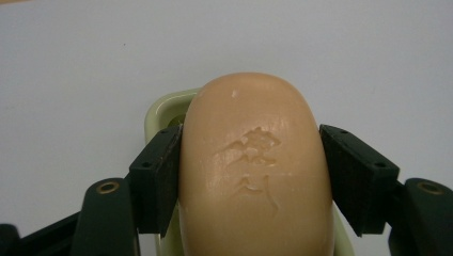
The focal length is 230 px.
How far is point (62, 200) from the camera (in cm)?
14.0
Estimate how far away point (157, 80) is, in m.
0.184
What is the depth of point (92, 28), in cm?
21.2
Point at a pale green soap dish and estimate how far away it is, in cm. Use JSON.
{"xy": [167, 110], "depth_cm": 13.6}
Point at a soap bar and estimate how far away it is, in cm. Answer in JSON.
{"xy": [255, 195], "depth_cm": 7.0}
